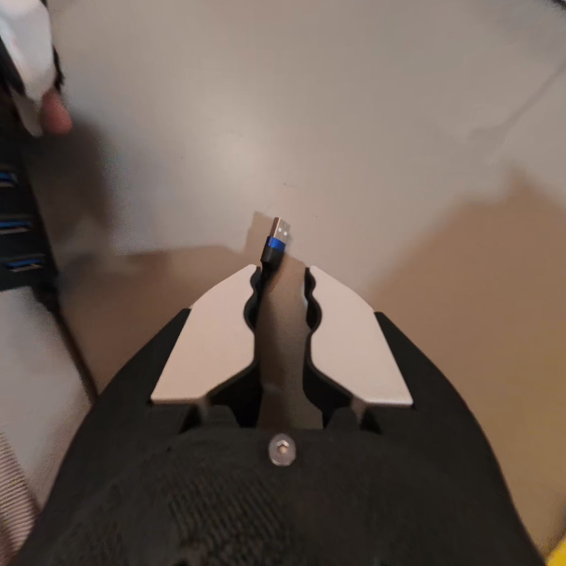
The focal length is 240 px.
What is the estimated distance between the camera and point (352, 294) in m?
0.10

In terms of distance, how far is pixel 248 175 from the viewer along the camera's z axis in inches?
6.48

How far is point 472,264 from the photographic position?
0.15 m

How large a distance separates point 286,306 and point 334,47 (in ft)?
0.67

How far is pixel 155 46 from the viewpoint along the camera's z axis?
0.628 ft

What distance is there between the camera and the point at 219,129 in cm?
17.3

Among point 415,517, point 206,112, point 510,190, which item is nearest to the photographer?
point 415,517

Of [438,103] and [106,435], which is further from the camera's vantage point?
[438,103]

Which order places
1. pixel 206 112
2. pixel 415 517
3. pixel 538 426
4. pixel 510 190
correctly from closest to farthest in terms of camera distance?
pixel 415 517 < pixel 538 426 < pixel 510 190 < pixel 206 112

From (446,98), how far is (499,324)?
0.16m

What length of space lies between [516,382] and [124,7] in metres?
0.39

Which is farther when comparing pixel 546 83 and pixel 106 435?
pixel 546 83

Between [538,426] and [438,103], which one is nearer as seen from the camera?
[538,426]

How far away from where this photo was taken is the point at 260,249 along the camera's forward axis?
15.3 centimetres

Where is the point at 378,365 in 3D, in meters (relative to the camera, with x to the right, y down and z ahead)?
(0.029, 0.025, 0.074)

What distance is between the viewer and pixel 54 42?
0.640 feet

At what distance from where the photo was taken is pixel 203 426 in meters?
0.06

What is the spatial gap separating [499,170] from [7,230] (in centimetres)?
27.7

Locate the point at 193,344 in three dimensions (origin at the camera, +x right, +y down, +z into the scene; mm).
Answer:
(-30, 20, 80)

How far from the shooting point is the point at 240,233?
0.511 ft

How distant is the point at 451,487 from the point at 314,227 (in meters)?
0.13

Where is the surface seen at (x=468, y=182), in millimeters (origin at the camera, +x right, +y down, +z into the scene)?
(121, -67, 159)
